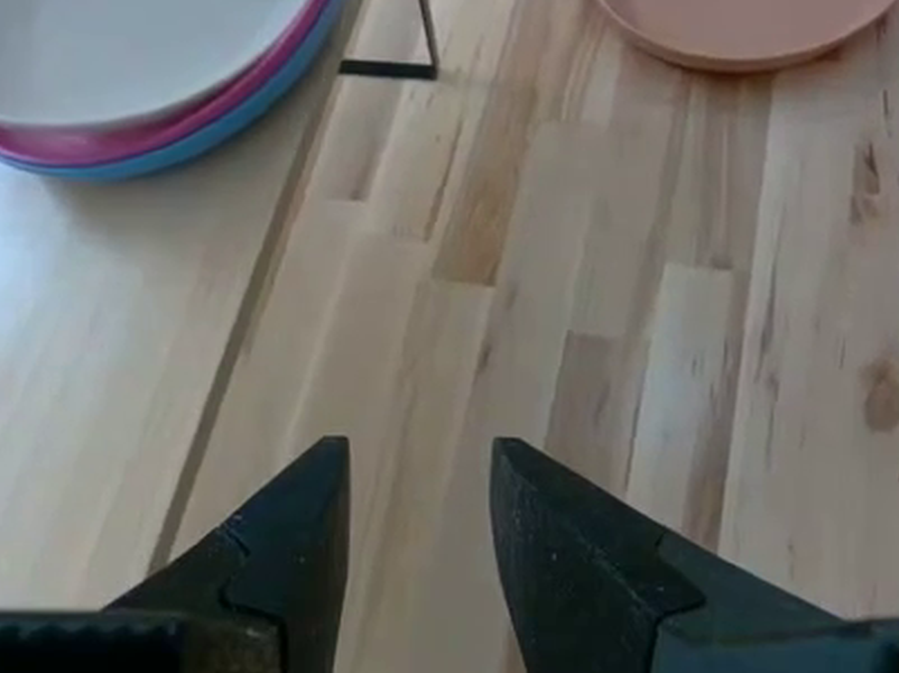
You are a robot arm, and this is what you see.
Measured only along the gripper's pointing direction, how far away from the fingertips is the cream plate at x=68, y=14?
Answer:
27.0 cm
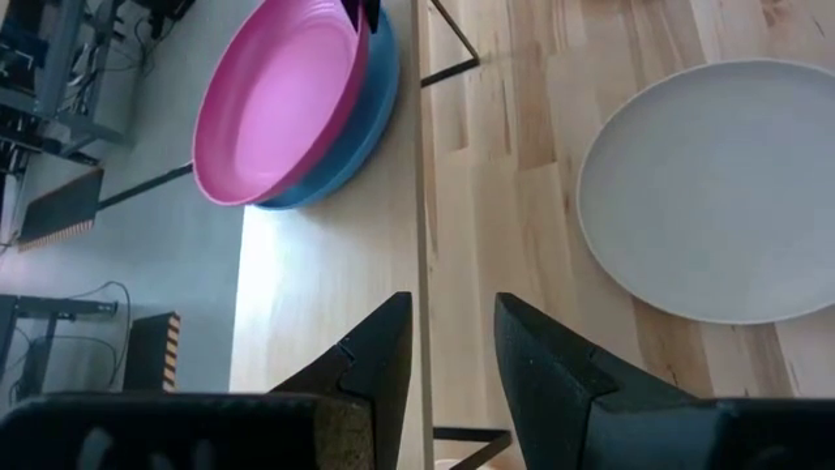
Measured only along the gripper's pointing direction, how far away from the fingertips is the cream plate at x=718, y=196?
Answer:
22.6 cm
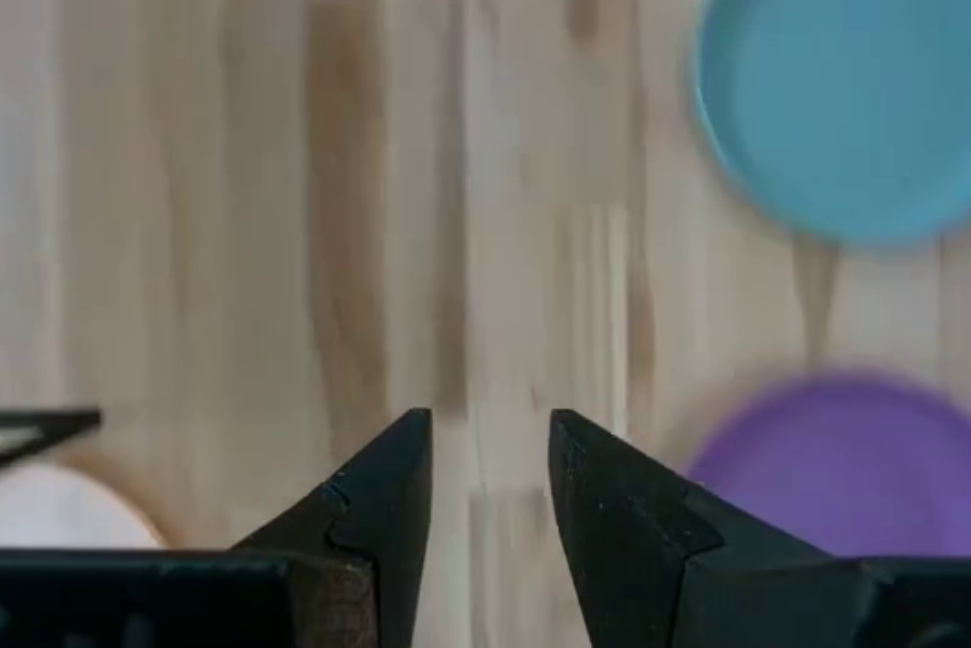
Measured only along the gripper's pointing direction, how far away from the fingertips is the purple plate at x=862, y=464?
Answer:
19.1 cm
